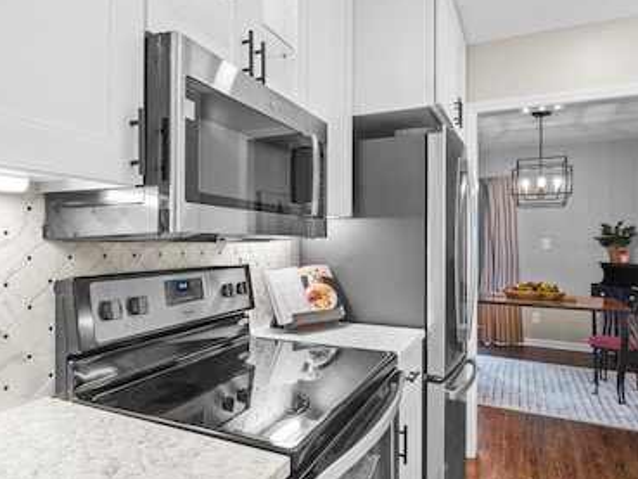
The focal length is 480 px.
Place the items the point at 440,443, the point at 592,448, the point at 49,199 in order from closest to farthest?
the point at 49,199 → the point at 440,443 → the point at 592,448

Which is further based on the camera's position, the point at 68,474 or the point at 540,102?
the point at 540,102

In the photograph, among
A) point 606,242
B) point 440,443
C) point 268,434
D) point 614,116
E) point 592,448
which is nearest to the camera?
point 268,434

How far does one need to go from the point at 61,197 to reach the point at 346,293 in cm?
134

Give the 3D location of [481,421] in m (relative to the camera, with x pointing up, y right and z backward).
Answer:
(-1.32, 1.17, -3.48)

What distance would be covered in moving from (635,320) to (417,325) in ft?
12.2

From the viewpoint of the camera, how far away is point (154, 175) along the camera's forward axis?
93 cm

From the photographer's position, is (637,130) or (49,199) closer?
(49,199)

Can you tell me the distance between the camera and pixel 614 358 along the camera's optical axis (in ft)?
17.3

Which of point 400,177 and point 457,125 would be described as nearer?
point 400,177

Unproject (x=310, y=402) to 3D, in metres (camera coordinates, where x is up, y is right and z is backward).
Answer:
(-0.36, -0.02, -1.05)

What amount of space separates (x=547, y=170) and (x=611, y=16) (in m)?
2.65

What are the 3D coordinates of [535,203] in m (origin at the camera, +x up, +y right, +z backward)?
(0.37, 2.28, -5.29)

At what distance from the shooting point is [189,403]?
104cm

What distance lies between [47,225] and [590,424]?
373 cm

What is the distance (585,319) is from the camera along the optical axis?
587 cm

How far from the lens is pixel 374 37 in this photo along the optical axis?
223 cm

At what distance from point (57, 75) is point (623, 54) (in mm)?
2883

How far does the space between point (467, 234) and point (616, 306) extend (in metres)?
2.63

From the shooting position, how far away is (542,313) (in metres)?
6.13

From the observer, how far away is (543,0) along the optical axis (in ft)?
8.30

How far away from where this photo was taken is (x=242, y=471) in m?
0.73

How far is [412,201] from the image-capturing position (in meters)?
2.06
